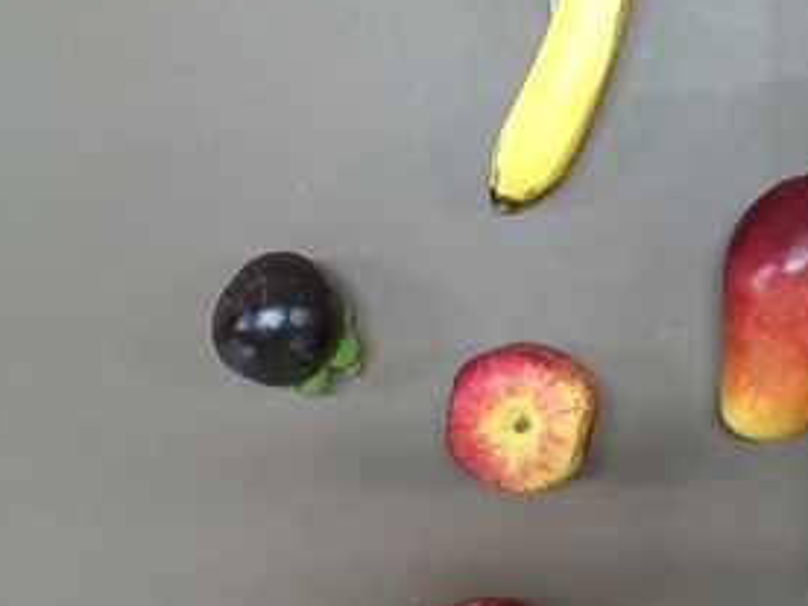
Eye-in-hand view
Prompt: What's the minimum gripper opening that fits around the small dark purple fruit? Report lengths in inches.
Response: 2.4

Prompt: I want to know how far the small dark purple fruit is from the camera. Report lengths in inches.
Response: 19.9

